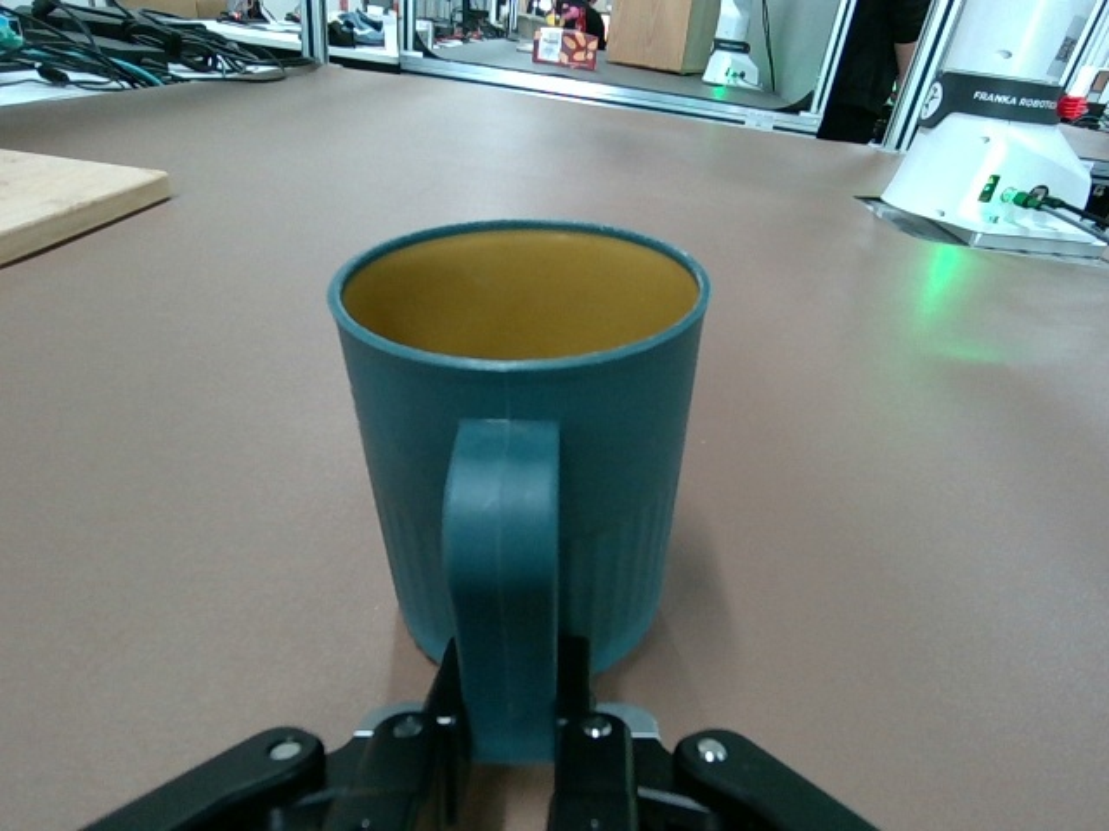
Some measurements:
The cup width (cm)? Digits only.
6.9

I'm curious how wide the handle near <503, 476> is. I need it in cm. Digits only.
1.8

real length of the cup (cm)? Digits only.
11.5

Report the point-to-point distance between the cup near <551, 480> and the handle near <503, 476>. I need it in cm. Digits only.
0.8

